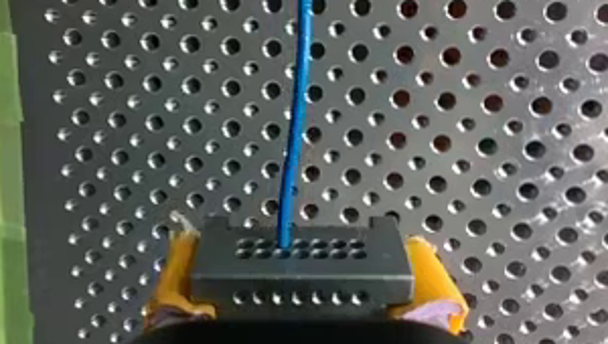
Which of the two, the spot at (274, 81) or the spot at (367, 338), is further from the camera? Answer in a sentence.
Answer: Between the spot at (367, 338) and the spot at (274, 81), the one that lies farther from the camera is the spot at (274, 81).
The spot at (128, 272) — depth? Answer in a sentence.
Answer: The distance from the camera to the spot at (128, 272) comes out to 33.6cm.
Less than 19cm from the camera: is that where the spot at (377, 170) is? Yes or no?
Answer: no
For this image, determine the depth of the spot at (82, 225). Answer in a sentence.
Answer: The z-distance from the camera to the spot at (82, 225) is 33.2cm.
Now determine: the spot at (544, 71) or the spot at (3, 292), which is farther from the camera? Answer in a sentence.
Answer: Depth comparison of the spot at (544, 71) and the spot at (3, 292): the farther is the spot at (3, 292).
